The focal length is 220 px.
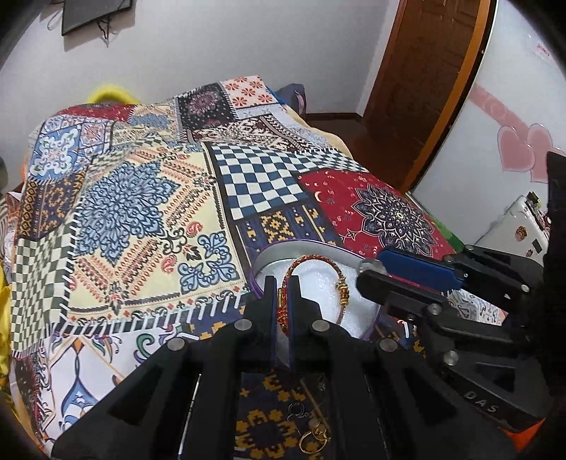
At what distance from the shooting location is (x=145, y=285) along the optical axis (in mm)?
148

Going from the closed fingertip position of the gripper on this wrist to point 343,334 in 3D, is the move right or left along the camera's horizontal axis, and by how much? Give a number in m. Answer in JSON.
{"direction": "right", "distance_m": 0.022}

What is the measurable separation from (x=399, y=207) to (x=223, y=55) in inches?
50.52

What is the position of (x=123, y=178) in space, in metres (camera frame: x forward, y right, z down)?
(0.196, -0.184, -0.057)

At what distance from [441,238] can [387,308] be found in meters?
0.210

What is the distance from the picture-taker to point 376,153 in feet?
5.260

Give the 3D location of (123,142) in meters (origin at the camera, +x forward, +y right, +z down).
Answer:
(0.321, -0.320, -0.172)

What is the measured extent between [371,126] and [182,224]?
2093mm

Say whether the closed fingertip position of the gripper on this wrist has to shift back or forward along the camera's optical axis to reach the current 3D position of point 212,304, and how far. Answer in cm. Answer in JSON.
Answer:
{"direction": "forward", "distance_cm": 2.6}

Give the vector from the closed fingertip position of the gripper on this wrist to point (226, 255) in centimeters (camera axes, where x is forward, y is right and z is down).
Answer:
(5.4, -4.9, -1.1)

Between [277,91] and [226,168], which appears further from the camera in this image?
[277,91]

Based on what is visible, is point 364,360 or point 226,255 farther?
point 226,255

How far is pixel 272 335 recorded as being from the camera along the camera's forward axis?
75 mm

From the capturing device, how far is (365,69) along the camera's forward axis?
57.80 inches

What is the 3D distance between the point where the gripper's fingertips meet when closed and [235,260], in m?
0.067

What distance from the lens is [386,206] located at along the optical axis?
0.790 feet

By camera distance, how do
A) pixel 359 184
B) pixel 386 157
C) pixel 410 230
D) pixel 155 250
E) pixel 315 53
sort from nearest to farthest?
pixel 155 250, pixel 410 230, pixel 359 184, pixel 315 53, pixel 386 157

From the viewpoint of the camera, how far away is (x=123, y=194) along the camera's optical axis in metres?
0.185

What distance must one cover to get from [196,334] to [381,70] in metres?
2.156

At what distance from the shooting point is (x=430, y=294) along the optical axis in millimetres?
85

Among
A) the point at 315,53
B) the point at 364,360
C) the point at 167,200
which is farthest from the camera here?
the point at 315,53

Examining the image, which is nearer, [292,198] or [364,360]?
[364,360]

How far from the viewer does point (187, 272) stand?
0.167 metres

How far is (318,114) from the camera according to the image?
1699 mm

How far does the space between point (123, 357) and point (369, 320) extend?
0.179 m

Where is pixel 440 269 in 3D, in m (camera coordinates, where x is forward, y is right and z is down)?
(0.101, 0.091, 0.024)

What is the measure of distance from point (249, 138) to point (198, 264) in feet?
1.080
